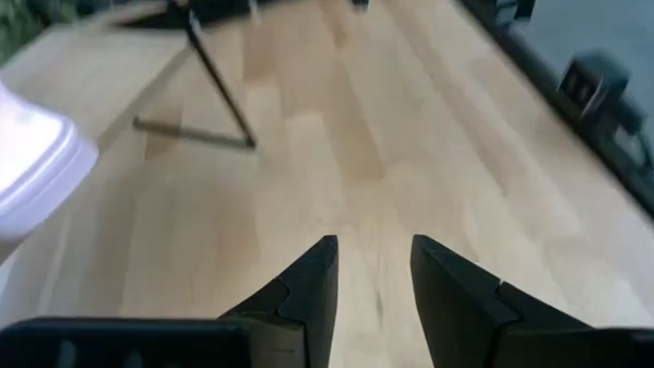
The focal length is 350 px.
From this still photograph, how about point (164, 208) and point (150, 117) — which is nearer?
point (164, 208)

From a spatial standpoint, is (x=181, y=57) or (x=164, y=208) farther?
(x=164, y=208)

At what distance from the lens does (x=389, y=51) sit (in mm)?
538

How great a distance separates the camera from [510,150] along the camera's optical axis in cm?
35.6

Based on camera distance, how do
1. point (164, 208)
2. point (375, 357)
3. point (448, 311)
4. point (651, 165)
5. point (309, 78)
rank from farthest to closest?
point (309, 78), point (164, 208), point (651, 165), point (375, 357), point (448, 311)

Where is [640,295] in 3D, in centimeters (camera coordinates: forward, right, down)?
(25.5, 23.5, 8.3)

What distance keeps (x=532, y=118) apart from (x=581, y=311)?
228 mm

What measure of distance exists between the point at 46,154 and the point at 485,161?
0.354 metres

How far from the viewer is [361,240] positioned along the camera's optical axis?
32.7 centimetres

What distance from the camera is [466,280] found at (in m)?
0.073

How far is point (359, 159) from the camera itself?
1.292 feet

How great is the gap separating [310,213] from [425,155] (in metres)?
0.139

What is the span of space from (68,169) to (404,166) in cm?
28.8

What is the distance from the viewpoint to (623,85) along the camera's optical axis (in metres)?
0.316

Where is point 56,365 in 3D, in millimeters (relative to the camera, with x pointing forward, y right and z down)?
(36, -28, 19)

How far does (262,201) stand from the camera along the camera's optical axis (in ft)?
1.279

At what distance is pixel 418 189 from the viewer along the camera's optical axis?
0.349 meters

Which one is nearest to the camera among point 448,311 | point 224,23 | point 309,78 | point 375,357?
point 448,311

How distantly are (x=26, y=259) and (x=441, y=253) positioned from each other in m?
0.513

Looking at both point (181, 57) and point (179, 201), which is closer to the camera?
point (181, 57)

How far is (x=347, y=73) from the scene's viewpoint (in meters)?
0.523

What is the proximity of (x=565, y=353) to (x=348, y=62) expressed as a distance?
0.537m

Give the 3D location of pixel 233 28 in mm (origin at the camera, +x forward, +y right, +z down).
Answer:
(677, -178, -294)
